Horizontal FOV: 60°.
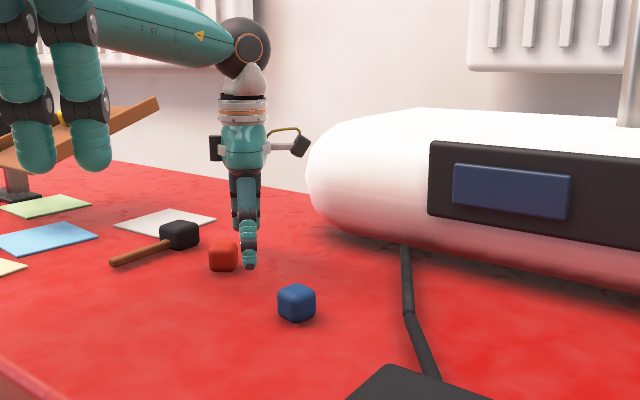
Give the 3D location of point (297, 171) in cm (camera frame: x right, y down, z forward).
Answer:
(-7.2, -9.1, 177.6)

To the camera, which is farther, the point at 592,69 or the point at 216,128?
the point at 216,128

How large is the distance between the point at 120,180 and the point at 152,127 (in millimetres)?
968

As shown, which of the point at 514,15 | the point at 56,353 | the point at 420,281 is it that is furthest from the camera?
the point at 514,15

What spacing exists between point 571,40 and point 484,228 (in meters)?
0.63

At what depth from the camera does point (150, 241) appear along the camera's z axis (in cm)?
83.8

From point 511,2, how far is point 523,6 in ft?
0.09

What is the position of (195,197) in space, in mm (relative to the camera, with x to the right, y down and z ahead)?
(-245, -5, 1095)

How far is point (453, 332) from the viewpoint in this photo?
55.8 cm

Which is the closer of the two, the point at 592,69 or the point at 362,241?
the point at 362,241

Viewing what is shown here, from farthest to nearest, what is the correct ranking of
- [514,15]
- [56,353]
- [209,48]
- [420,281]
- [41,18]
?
[514,15]
[420,281]
[209,48]
[56,353]
[41,18]

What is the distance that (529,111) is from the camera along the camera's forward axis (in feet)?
4.31

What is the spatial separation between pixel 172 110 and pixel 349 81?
0.80 meters

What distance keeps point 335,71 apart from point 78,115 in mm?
1432

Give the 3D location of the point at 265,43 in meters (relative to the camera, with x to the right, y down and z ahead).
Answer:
(-0.063, -0.181, 0.643)

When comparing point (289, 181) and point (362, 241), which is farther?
point (289, 181)

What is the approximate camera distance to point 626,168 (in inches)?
21.56

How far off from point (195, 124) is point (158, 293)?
1.44m

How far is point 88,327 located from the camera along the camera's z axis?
574mm

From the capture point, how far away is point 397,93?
4.951ft

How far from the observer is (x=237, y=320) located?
0.59 metres

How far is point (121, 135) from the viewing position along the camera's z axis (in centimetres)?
229.7

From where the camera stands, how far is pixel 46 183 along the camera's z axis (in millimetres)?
1225
